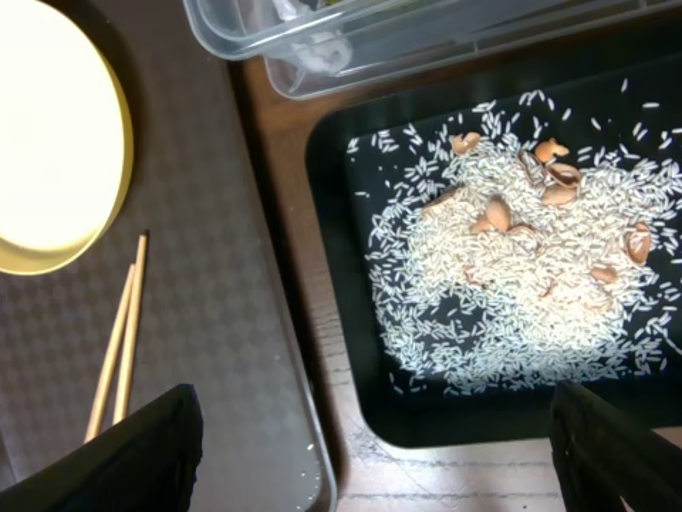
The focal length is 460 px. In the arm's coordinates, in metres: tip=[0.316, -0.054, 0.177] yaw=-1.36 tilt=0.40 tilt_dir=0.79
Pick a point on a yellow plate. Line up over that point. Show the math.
Yellow plate: at (22, 107)
Where the gripper would land: (437, 283)
Offset right in the picture ≈ -0.297 m
Offset up in the picture ≈ 0.114 m
Picture right, in the arm's axes = (cos(yaw), sin(yaw)) = (cos(-1.36), sin(-1.36)) = (0.209, -0.978)
Picture up, in the arm's axes = (-sin(yaw), cos(yaw)) = (0.978, 0.209)
Move = offset right · picture right + offset up · picture up = -0.297 · (0.209, -0.978) + 0.114 · (0.978, 0.209) = (0.049, 0.314) m
New position = tip + move = (0.316, -0.054) + (0.049, 0.314) = (0.365, 0.260) m
Length of the move = √(0.049² + 0.314²) = 0.318 m
Lined up before moving (within 0.02 m)? 0.318 ≥ 0.02, so no
